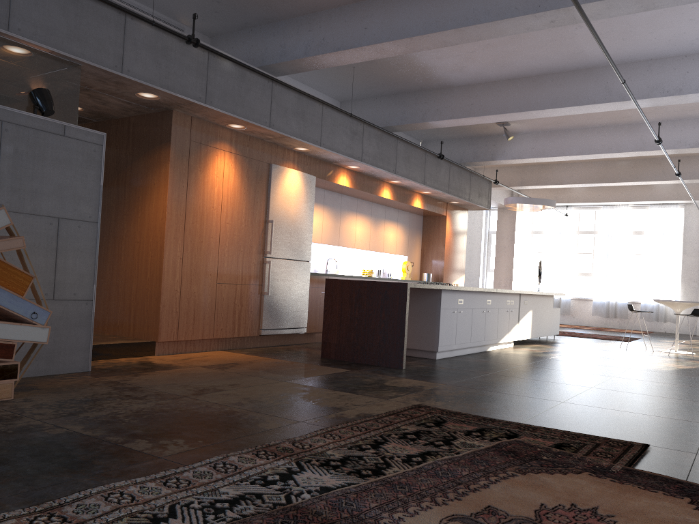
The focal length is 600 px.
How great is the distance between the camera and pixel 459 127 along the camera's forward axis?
1142 centimetres

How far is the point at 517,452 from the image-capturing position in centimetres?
340

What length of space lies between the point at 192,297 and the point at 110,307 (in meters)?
0.99

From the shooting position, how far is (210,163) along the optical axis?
23.4 feet

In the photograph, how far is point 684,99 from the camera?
7.59 m

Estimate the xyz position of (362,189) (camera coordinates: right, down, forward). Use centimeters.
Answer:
(-22, -140, 988)

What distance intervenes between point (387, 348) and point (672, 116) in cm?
665

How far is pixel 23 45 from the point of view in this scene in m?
4.92

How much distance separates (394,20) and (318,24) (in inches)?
40.3

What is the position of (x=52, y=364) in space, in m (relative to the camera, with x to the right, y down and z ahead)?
(-2.73, 0.75, 5.12)

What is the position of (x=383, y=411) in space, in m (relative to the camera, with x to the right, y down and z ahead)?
(0.06, 0.99, 4.42)

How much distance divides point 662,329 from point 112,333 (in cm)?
1577

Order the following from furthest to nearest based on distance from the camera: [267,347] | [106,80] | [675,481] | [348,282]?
[267,347], [348,282], [106,80], [675,481]

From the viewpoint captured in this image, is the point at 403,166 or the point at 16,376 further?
the point at 403,166

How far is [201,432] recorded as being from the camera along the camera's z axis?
3520 mm

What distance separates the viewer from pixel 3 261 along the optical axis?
4109 millimetres

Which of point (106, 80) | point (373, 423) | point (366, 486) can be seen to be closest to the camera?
point (366, 486)

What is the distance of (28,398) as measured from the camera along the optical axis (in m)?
4.15

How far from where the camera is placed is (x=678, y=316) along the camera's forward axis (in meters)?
11.0

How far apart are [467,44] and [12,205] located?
539cm

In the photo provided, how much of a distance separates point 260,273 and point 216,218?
103cm

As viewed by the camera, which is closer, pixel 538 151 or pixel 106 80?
pixel 106 80

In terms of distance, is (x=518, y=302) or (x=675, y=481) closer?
(x=675, y=481)
